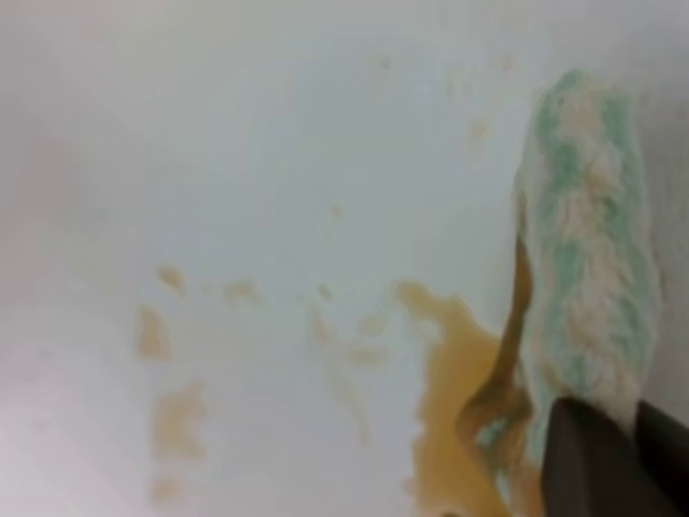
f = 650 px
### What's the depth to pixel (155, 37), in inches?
9.1 in, roughly.

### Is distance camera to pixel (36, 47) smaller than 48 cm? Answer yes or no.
Yes

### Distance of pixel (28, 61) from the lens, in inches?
9.2 in from the camera.

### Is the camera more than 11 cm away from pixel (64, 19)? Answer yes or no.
Yes

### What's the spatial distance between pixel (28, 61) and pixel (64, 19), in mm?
About 20 mm.

